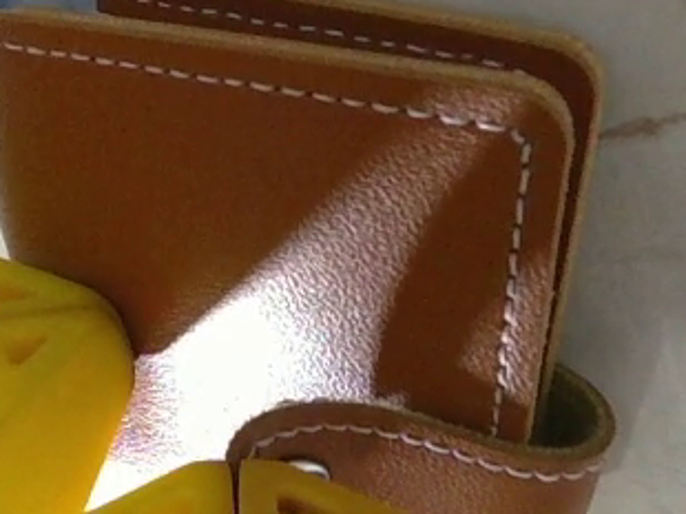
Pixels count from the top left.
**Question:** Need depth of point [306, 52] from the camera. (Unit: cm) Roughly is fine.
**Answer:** Point [306, 52] sits about 8cm away.

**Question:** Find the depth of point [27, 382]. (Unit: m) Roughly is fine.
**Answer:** I'd say 0.10m.

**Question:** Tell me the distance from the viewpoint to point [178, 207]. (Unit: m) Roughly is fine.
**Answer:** It's about 0.10m away.

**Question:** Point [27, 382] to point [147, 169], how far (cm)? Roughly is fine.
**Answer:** approx 3cm

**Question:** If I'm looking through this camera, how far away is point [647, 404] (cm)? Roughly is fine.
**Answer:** It's roughly 11cm from the lens.

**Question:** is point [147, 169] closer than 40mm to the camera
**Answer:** No.

